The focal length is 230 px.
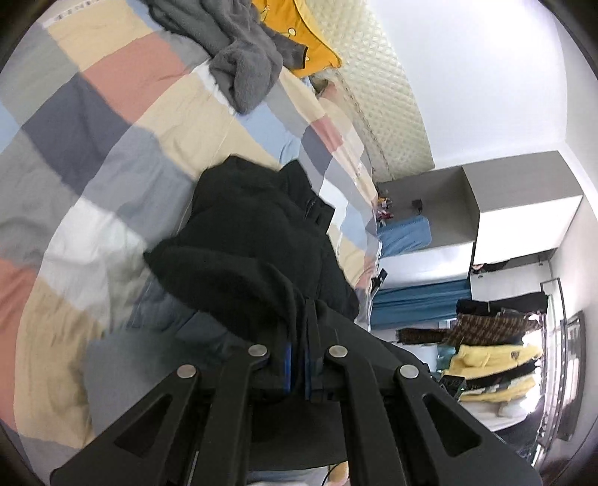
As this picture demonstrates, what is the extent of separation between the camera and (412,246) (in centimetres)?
158.1

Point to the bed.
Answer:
[93, 157]

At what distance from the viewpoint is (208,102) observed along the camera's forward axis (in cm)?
43.7

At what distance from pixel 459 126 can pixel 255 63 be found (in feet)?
4.779

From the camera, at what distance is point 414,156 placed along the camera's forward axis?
1.368m

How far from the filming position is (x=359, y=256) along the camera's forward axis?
40.43 inches

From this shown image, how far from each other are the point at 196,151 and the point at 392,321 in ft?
7.896

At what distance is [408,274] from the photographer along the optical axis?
197.9 centimetres

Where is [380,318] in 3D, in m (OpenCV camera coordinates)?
(0.918, 0.786, 2.304)

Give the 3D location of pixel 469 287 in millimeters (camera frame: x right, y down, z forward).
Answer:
(1751, 416, 1817)

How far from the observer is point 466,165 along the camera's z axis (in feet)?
4.230

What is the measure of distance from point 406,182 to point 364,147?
56.1 cm

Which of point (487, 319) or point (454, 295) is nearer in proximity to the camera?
point (487, 319)

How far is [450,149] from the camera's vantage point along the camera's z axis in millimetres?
1316

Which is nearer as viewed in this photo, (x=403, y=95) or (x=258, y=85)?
(x=258, y=85)

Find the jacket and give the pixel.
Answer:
(258,239)

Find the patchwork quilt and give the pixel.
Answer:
(112, 123)

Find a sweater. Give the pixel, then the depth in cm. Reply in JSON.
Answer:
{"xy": [243, 67], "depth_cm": 43.4}

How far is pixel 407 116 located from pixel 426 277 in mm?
1513

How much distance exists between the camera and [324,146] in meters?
0.901

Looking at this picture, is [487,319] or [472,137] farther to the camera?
[472,137]
